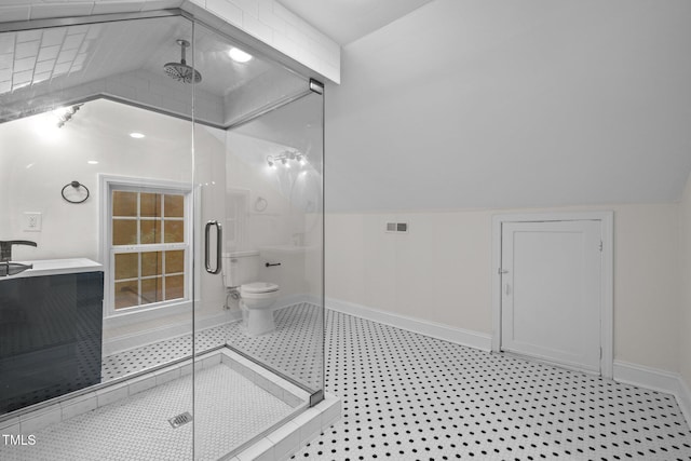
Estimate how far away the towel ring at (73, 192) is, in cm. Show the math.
Opposite edges: (60, 192), (90, 192)
True size ≈ 15.0 cm
Size in the image = 90 - 60 = 30 px
Focal length ≈ 310 px
Distance = focal length · true size / size in the image = 310 · 15.0 / 30 = 155.0 cm
